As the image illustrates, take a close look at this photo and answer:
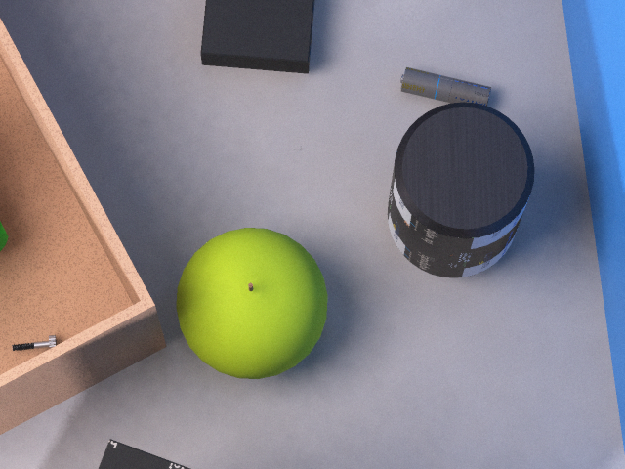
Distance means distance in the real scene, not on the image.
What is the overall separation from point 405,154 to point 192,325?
149mm

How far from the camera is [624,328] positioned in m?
1.369

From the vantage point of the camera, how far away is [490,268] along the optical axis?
4.727ft

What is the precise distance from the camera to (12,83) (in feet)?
4.789

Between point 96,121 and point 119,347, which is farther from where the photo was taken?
point 96,121

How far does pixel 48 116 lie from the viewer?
1334 millimetres

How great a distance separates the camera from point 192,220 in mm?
1446

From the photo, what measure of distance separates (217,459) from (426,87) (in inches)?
9.52

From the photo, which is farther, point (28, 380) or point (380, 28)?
point (380, 28)

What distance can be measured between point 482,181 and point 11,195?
28.1 centimetres

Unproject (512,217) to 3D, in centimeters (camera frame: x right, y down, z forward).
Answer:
(10.5, -0.9, 133.7)

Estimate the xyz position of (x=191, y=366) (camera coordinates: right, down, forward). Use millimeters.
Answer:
(-67, 74, 1427)

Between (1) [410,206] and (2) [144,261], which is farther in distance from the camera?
(2) [144,261]

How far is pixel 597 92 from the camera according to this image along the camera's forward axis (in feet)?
4.518

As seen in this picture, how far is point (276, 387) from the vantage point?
1.425 metres

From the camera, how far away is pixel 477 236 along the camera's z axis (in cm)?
133.6

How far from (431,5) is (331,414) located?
24.6 centimetres
